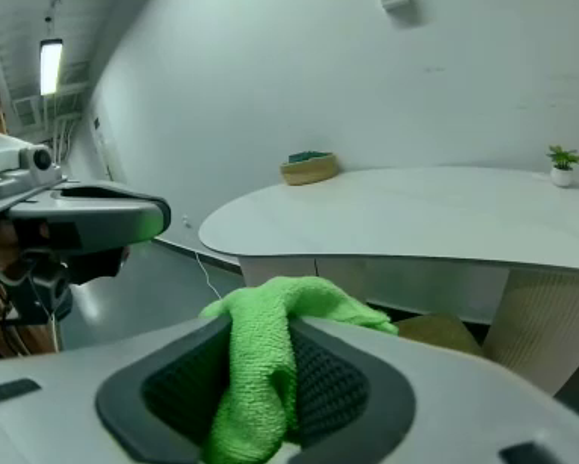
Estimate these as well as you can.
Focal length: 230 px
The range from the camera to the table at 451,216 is 42 centimeters.
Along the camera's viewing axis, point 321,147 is 92 centimeters out.
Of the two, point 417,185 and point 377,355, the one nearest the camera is point 377,355.
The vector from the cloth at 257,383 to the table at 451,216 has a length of 49 centimeters.
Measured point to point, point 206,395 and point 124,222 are 10 centimeters apart.
